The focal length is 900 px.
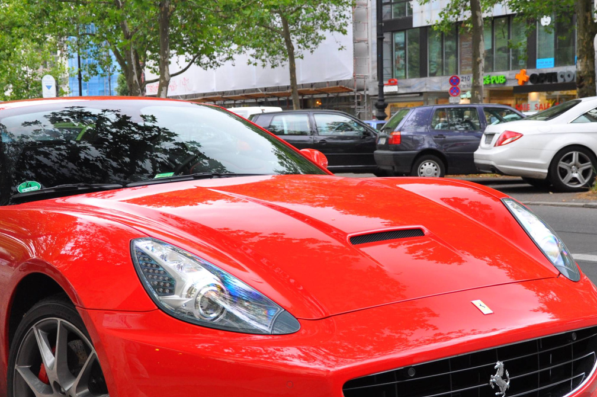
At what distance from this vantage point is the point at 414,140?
1723cm

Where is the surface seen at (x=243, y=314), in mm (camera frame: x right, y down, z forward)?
(-155, 324, 2508)

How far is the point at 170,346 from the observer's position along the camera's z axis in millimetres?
2453

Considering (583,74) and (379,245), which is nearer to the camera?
(379,245)

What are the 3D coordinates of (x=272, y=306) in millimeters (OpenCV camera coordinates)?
(-75, 306, 2539)

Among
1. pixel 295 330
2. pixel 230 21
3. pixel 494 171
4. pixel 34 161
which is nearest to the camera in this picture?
pixel 295 330

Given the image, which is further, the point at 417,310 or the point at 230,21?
the point at 230,21

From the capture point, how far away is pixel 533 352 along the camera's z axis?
271cm

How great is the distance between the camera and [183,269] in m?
2.64

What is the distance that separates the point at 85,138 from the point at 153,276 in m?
1.35

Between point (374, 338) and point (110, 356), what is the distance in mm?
756

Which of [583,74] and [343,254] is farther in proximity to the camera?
[583,74]

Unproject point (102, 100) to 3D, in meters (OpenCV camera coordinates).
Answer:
(-0.90, -0.45, 4.16)

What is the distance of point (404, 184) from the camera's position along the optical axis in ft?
12.2

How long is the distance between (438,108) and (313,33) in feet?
99.5

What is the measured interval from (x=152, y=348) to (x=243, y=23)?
146 feet

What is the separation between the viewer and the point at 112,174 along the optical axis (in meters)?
3.66

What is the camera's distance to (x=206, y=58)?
59.6 m

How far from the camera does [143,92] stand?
4387 centimetres

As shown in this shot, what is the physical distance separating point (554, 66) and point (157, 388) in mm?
39507

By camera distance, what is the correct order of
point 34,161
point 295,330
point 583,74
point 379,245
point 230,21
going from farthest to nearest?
point 230,21 > point 583,74 > point 34,161 > point 379,245 > point 295,330

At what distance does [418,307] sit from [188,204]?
0.98 meters

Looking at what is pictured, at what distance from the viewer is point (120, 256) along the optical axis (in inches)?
106
